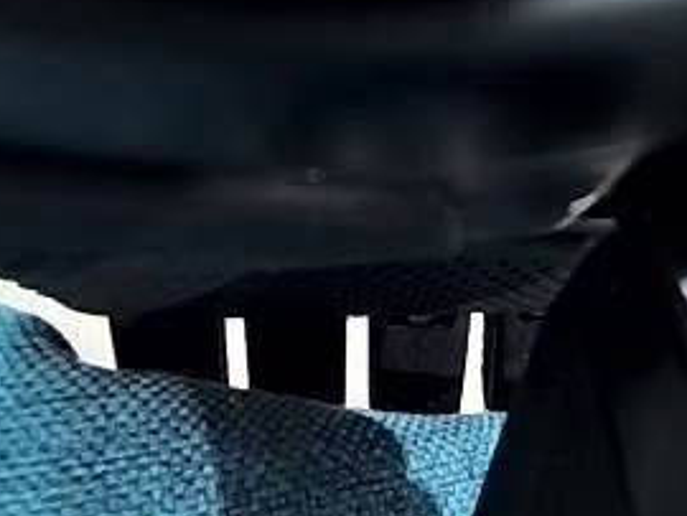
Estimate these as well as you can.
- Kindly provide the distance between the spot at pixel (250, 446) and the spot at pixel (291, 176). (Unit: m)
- 0.035 metres
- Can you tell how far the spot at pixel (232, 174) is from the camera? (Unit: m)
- 0.063 metres
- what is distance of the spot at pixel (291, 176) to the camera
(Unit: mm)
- 63 millimetres
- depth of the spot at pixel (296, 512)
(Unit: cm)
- 8.4 centimetres
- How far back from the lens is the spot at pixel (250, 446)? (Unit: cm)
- 8.5 centimetres
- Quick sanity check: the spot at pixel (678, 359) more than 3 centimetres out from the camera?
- yep
